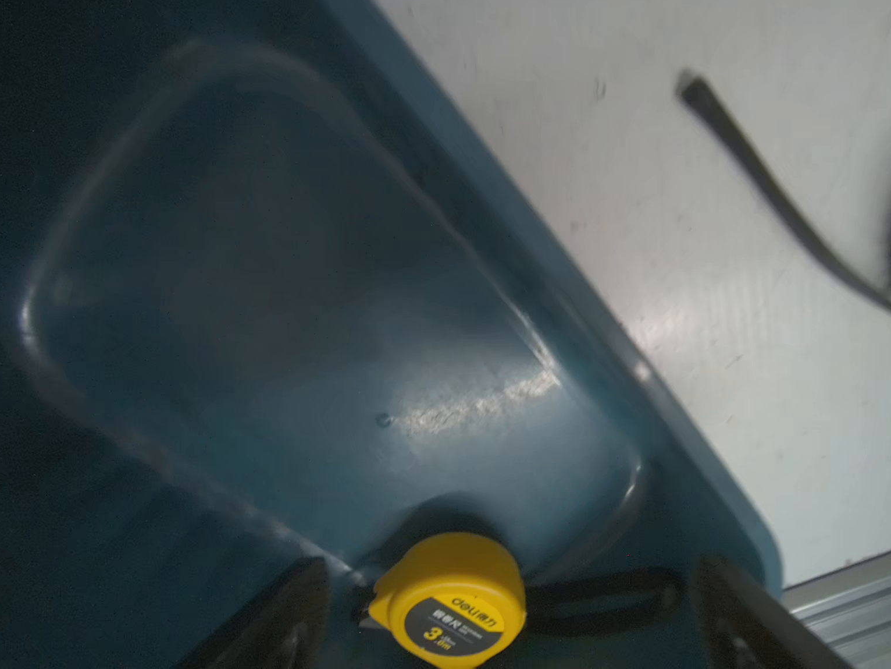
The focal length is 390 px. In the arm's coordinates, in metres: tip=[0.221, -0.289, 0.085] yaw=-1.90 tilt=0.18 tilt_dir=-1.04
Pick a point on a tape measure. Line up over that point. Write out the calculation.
Tape measure: at (448, 598)
Where the gripper would land: (462, 413)
Error right in the picture ≈ -0.009 m
Error up in the picture ≈ -0.059 m
Picture right, in the arm's axes = (cos(yaw), sin(yaw)) = (cos(-1.90), sin(-1.90)) = (-0.323, -0.946)
Picture up, in the arm's axes = (-sin(yaw), cos(yaw)) = (0.946, -0.323)
Move = error right × picture right + error up × picture up = -0.009 × (-0.323, -0.946) + (-0.059) × (0.946, -0.323) = (-0.053, 0.028) m
New position = tip + move = (0.221, -0.289) + (-0.053, 0.028) = (0.168, -0.261) m
Length of the move = √((-0.053)² + 0.028²) = 0.060 m
Already lined up (within 0.02 m)? 0.060 ≥ 0.02, so no
